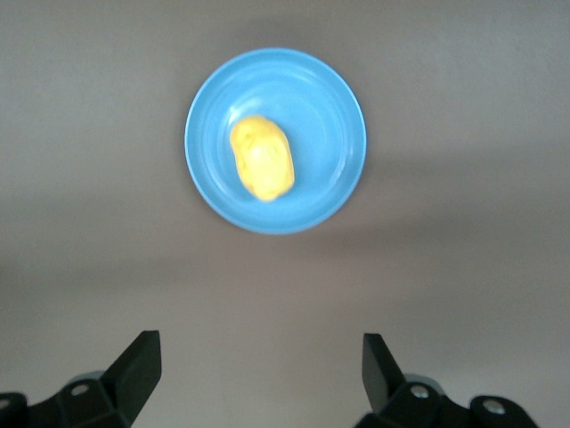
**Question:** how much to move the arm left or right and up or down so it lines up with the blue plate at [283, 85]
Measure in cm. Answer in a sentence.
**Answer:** The sideways and vertical offset from the gripper's axis to the blue plate at [283, 85] is 0.9 centimetres to the right and 17.6 centimetres up.

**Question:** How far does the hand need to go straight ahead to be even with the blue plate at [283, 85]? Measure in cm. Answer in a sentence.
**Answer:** Looking down the gripper's axis, the fingertips are behind the blue plate at [283, 85] by 23.5 centimetres.

